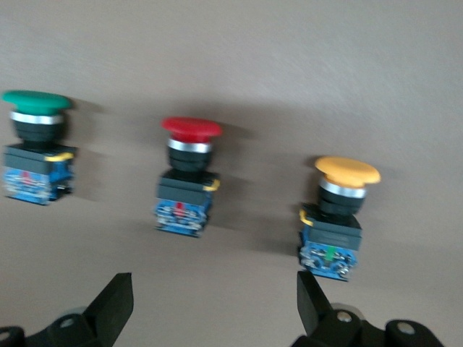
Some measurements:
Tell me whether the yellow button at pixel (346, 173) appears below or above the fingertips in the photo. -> above
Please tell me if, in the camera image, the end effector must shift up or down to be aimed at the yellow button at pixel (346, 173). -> up
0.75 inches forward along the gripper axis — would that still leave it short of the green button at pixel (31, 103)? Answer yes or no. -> yes
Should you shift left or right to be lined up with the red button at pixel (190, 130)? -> left
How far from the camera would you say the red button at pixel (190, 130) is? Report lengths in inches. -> 6.9 inches
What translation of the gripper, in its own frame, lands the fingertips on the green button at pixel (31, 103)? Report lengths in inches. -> left by 4.9 inches / up by 4.1 inches / forward by 1.4 inches
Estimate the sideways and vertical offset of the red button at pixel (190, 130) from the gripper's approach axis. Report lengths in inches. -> left by 0.6 inches / up by 3.4 inches
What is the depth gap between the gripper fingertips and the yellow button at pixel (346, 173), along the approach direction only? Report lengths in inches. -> 0.7 inches
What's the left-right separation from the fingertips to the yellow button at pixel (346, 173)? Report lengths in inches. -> right by 3.2 inches
